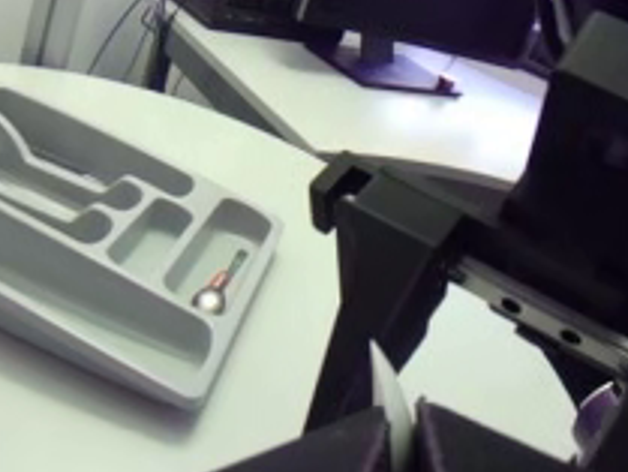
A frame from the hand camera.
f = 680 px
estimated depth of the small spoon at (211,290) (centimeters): 58
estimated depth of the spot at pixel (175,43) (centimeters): 139
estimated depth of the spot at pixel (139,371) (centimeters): 43
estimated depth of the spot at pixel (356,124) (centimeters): 113
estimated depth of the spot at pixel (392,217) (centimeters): 19
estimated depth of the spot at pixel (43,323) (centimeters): 43
